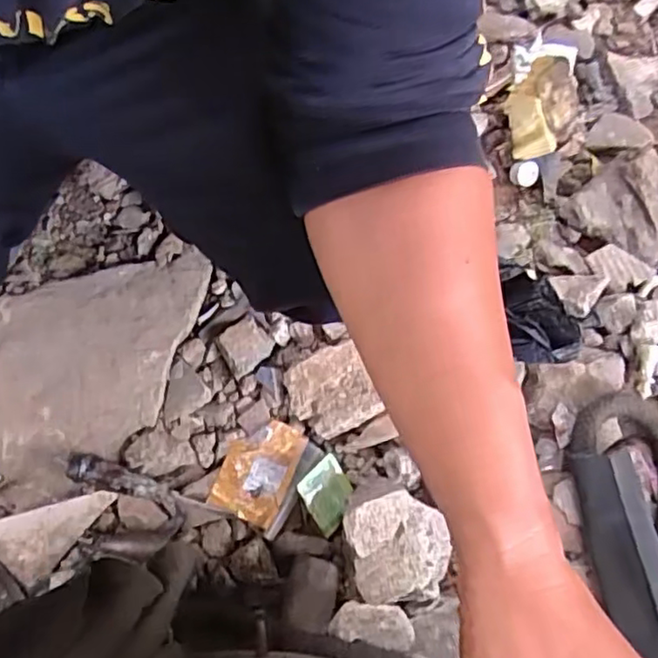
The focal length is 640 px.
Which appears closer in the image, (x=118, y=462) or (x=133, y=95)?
(x=133, y=95)

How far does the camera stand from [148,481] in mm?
634

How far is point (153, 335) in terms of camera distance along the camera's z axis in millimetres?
671

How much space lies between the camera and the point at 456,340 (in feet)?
0.901

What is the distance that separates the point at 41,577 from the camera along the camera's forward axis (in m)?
0.631

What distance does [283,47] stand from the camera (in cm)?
28.4

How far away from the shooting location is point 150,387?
65.3cm

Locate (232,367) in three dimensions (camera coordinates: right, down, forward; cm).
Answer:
(-10.3, 4.1, 68.0)

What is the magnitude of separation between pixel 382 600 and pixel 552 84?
0.557m

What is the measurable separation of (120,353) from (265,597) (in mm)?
285

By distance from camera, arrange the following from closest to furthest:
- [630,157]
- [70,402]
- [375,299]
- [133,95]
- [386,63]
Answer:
[386,63]
[375,299]
[133,95]
[70,402]
[630,157]

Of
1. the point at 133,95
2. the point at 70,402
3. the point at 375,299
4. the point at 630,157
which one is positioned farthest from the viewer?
the point at 630,157

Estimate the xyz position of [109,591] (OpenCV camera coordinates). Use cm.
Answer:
(-14.2, 17.0, 41.4)

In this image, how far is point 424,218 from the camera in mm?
279

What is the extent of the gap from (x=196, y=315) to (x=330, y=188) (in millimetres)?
402

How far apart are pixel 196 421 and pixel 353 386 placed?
0.169 m

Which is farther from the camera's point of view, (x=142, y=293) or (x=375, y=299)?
(x=142, y=293)

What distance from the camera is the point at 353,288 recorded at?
29.8cm

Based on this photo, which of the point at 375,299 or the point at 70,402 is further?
the point at 70,402

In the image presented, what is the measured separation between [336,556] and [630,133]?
1.909 feet

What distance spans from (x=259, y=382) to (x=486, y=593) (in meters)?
0.454

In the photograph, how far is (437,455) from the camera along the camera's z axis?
0.909ft

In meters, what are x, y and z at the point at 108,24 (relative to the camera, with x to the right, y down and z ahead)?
(-0.127, -0.175, 0.360)
